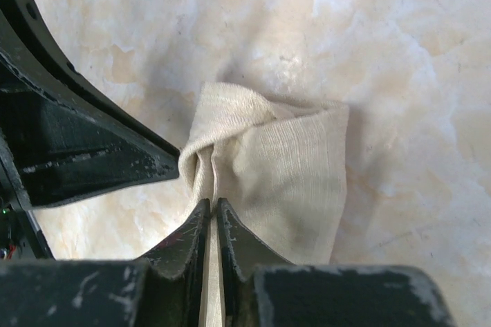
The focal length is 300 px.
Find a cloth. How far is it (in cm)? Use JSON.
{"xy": [261, 159], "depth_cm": 14.2}
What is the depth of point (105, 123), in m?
0.147
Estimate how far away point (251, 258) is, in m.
0.078
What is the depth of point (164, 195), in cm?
21.8
